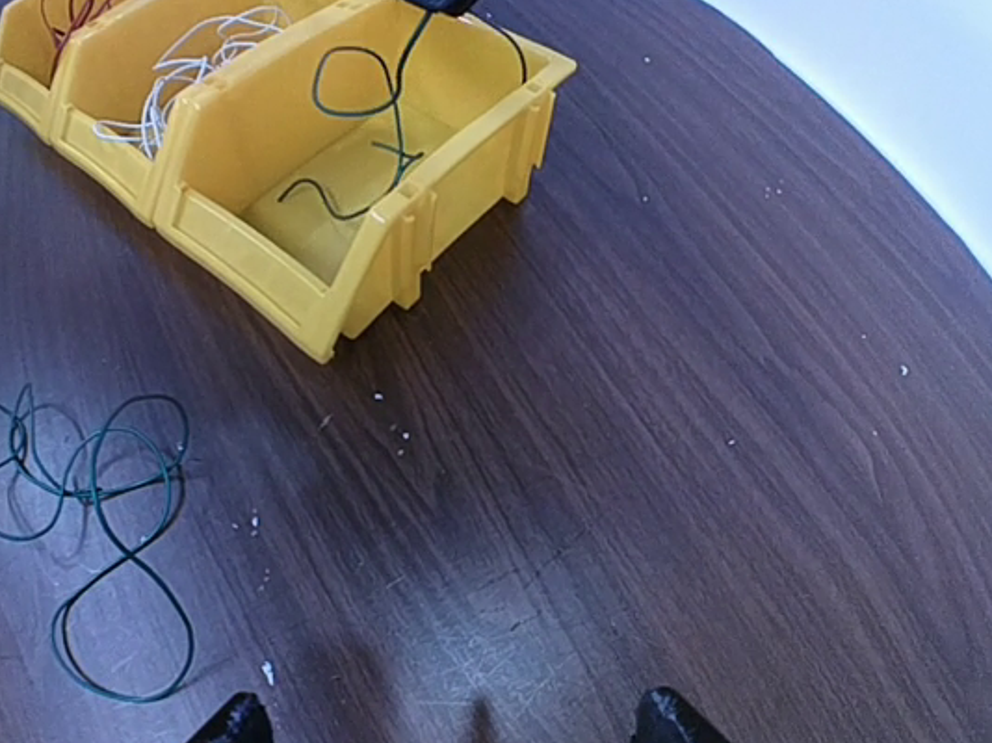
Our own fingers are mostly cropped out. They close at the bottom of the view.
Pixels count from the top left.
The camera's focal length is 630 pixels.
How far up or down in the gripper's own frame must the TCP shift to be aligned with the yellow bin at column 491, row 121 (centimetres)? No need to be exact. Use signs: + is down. -9
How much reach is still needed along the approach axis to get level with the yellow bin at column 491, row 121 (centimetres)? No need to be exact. 21
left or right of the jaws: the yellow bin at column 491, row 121 right
